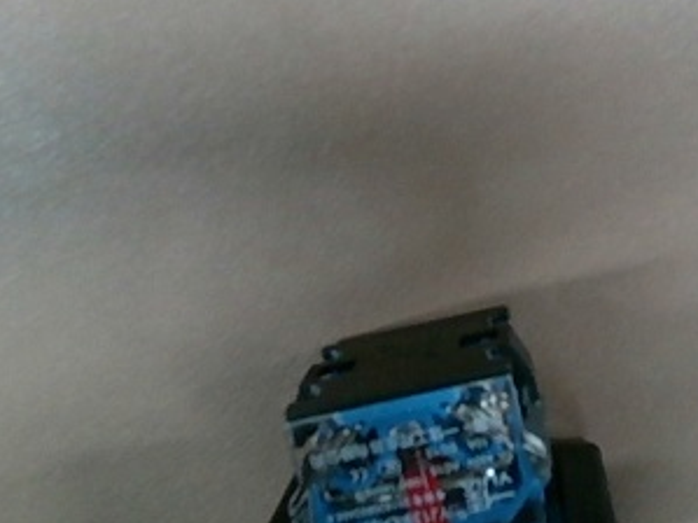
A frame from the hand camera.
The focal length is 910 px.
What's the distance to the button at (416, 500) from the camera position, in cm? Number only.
13.0
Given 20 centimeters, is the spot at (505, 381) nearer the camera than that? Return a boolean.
True
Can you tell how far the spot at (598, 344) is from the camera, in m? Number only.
0.151
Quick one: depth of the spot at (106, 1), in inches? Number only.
5.9
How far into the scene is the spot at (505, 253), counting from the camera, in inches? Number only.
5.9
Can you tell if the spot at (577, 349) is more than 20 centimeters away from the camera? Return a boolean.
False
